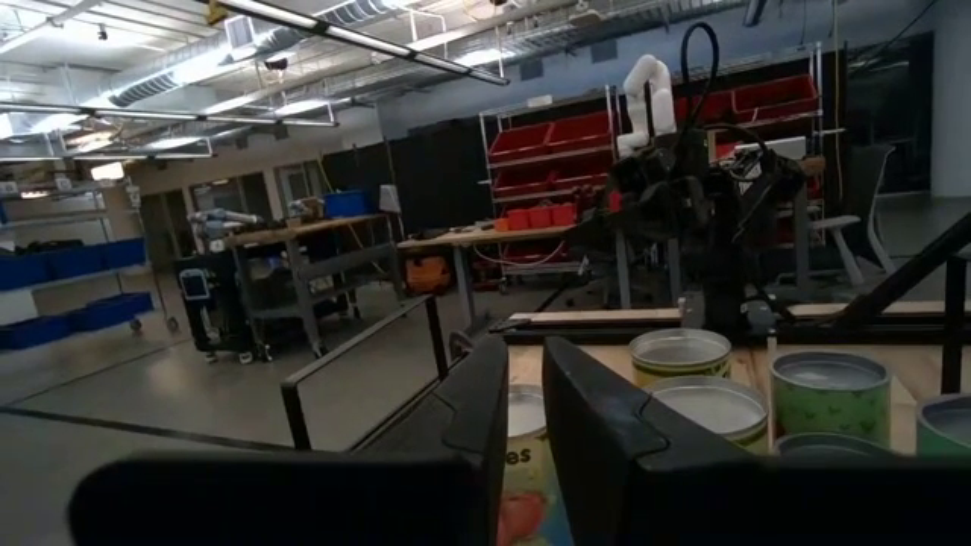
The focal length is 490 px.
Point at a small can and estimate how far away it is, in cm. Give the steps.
Position in the image: (678, 351)
Edges: (632, 360), (730, 349)
Size in the image = √((730 − 632)² + (360 − 349)²) = 99 px
Real size ≈ 6.5 cm
Distance from the camera = focal length × real size ÷ size in the image = 490 × 6.5 ÷ 99 = 32.2 cm
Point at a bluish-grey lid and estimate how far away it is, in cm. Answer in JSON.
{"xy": [817, 370], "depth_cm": 31.8}
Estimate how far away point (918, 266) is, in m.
0.591
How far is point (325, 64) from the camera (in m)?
4.915
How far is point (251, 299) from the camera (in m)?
3.863
